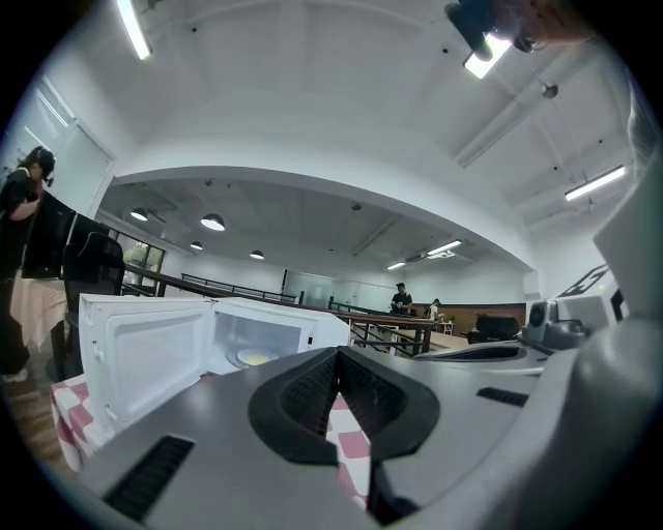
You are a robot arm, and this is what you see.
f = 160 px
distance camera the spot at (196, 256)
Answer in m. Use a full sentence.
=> The depth of the spot at (196, 256) is 4.767 meters.
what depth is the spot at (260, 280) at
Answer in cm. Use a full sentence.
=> Measured from the camera, the spot at (260, 280) is 522.7 centimeters away.
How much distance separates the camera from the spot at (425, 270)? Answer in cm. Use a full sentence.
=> In camera coordinates, the spot at (425, 270) has a depth of 566.6 centimeters.
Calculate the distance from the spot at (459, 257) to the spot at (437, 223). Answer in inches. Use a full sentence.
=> Going straight from the spot at (459, 257) to the spot at (437, 223) covers 132.1 inches.
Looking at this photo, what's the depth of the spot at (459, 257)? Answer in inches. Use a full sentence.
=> The distance from the camera to the spot at (459, 257) is 153.8 inches.
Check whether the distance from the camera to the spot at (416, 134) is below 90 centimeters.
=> No
